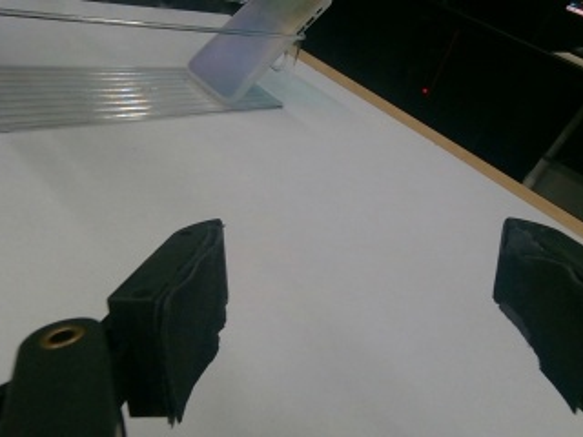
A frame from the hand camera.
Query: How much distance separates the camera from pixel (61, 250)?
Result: 7.9 inches.
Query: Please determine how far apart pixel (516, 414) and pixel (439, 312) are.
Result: 2.6 inches.
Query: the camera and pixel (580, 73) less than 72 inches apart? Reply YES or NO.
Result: YES.
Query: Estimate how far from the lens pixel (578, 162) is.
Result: 56.5 inches.
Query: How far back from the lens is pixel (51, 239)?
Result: 8.1 inches.
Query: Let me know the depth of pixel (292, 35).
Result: 14.2 inches.
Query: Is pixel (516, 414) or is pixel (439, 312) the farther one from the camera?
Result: Pixel (439, 312).
